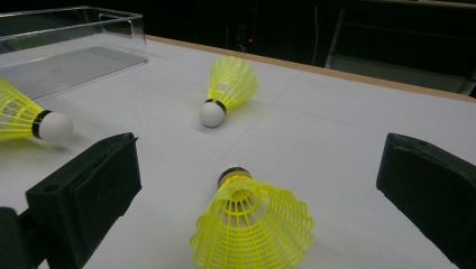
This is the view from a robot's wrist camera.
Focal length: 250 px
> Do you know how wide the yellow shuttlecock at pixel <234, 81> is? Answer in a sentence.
To fit around the yellow shuttlecock at pixel <234, 81>, the fingers should spread 0.047 meters.
